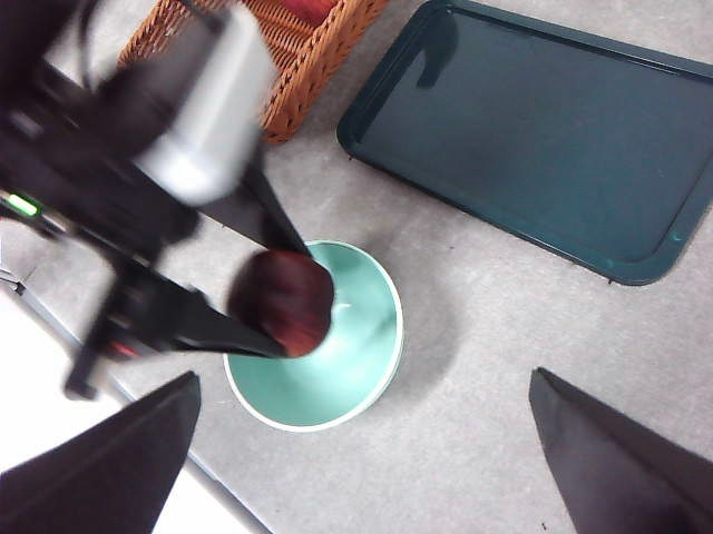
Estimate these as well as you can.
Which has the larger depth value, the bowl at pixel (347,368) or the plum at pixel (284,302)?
The bowl

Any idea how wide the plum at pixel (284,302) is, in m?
0.053 metres

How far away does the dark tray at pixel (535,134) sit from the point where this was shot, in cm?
36.6 centimetres

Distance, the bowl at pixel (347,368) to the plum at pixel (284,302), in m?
0.127 metres

